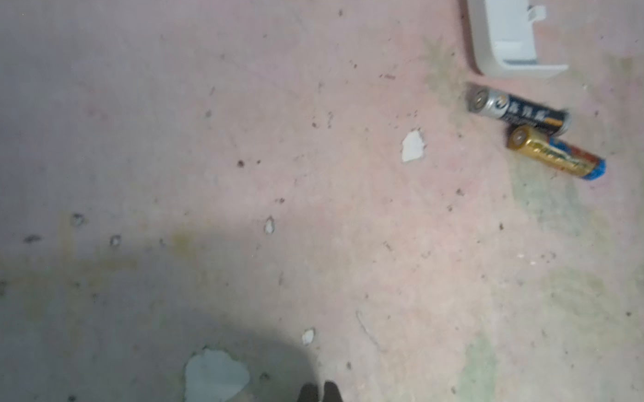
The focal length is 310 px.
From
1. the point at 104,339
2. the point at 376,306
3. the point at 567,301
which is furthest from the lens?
the point at 567,301

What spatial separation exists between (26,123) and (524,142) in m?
0.166

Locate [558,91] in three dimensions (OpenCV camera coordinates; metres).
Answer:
(0.106, -0.045, 0.144)

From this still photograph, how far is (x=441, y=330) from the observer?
0.114 meters

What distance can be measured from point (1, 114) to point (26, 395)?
0.231ft

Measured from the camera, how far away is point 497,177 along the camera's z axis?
129 millimetres

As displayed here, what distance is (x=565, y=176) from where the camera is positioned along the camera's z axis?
140 mm

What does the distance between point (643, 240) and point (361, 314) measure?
5.89 inches

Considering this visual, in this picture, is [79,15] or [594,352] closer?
[79,15]

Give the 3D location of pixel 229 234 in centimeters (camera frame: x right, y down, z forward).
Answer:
(-2.9, 1.0, 9.7)

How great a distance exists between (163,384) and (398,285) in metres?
0.080

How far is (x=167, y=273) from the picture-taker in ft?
0.296

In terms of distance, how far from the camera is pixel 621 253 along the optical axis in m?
0.146

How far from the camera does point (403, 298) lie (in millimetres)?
111

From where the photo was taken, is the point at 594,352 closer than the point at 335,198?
No

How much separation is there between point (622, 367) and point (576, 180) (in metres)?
0.082

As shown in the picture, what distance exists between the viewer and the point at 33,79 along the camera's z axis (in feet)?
0.283

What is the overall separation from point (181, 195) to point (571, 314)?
16.3 cm

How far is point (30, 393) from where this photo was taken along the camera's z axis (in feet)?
0.255

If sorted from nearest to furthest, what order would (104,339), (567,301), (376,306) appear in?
1. (104,339)
2. (376,306)
3. (567,301)

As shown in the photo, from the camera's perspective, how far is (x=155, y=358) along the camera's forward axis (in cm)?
8.7

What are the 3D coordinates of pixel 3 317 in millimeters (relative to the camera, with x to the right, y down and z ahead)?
(-84, 28, 78)

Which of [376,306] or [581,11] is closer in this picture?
[376,306]
